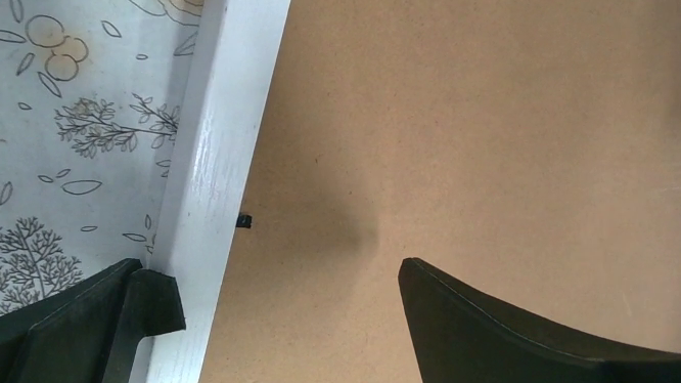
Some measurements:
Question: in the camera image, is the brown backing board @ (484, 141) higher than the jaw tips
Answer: Yes.

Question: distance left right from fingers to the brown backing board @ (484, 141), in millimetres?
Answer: Maybe 90 mm right.

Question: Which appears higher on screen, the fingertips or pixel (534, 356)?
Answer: The fingertips are higher in the image.

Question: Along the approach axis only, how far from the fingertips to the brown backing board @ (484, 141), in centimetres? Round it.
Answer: That'd be 6 cm.

